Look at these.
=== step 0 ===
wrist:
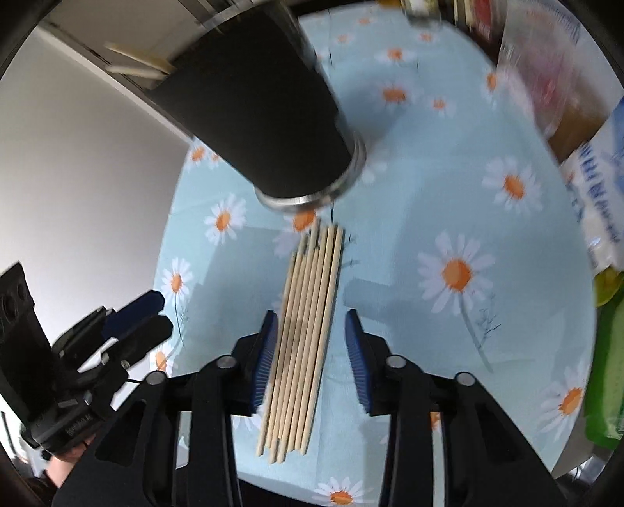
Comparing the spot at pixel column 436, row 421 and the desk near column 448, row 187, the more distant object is the desk near column 448, row 187.
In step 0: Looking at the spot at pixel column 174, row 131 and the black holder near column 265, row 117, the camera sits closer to the black holder near column 265, row 117.
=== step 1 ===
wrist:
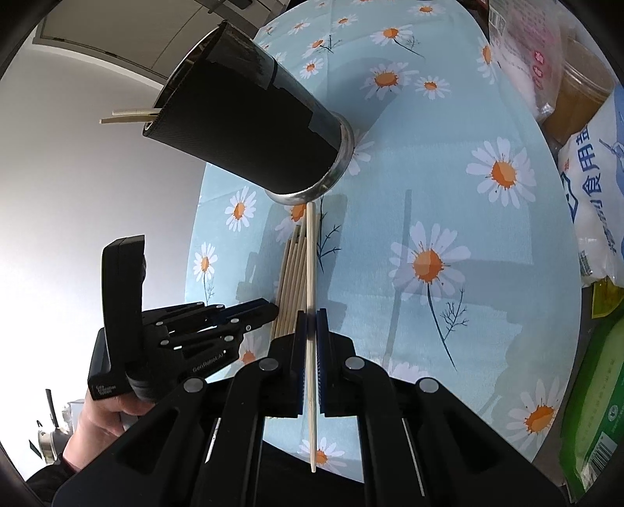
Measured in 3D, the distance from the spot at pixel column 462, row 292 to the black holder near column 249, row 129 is 18.6 centimetres.
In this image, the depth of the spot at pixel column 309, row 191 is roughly 22.5 centimetres.
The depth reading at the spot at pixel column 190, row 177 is 136.8 centimetres.
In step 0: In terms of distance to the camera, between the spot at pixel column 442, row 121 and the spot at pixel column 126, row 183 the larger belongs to the spot at pixel column 126, row 183.
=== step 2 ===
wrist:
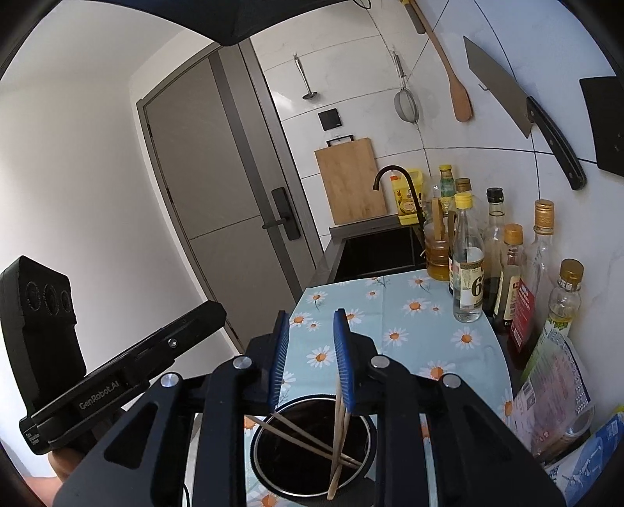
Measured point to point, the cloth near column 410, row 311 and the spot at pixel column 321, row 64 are 106.4 centimetres apart.
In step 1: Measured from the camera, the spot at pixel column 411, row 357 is 15.7 centimetres away.
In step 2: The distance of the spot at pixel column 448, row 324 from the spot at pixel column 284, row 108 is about 107.5 centimetres.
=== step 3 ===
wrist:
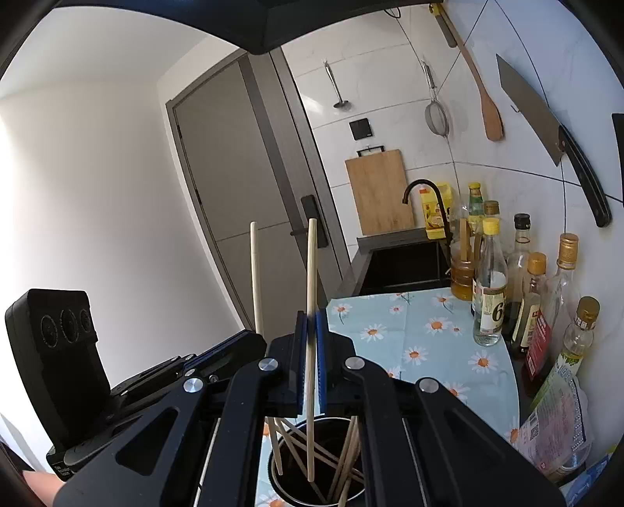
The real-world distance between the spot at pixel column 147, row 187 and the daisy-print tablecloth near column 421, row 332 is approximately 156.3 centimetres.
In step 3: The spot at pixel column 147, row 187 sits 118.5 centimetres from the camera.
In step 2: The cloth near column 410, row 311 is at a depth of 49.3 centimetres.
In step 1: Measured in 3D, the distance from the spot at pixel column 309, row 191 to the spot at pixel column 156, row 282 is 132.4 centimetres.
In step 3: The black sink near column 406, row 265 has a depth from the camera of 102.2 centimetres.
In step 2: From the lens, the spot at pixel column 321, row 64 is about 82.3 centimetres away.
